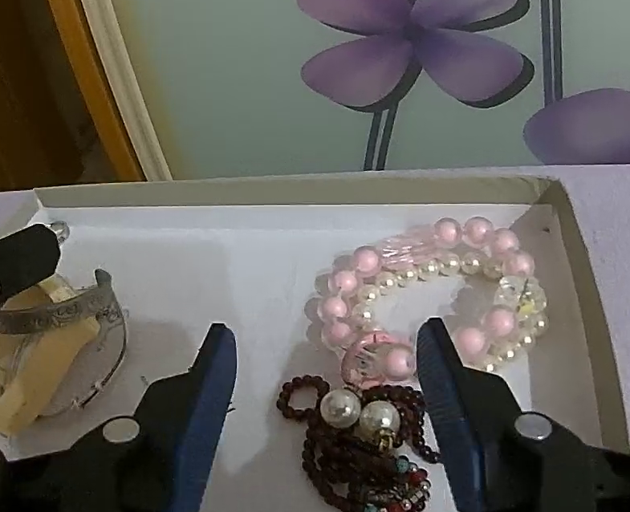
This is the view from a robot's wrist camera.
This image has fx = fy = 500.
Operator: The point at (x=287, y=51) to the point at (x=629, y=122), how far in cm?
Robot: 45.3
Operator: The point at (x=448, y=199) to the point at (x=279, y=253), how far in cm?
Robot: 8.2
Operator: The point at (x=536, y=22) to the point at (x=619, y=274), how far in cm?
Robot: 41.3
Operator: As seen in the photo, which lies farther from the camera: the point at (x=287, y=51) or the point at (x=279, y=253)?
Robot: point at (x=287, y=51)
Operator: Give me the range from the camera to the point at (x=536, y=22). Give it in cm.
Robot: 47.5
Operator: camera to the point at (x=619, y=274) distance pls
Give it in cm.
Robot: 18.8
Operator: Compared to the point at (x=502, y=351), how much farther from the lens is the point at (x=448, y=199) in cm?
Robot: 5.5
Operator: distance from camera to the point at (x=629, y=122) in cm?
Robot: 53.5
